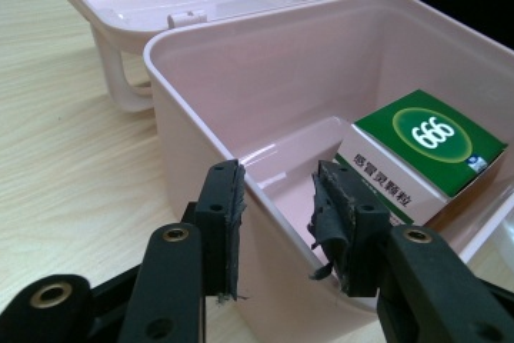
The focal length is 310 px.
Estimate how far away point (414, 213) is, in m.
0.20
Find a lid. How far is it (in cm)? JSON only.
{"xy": [117, 17], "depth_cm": 17.9}
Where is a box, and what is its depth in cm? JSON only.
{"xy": [420, 150], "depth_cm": 19.9}
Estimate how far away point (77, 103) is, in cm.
29.3
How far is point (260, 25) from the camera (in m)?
0.19
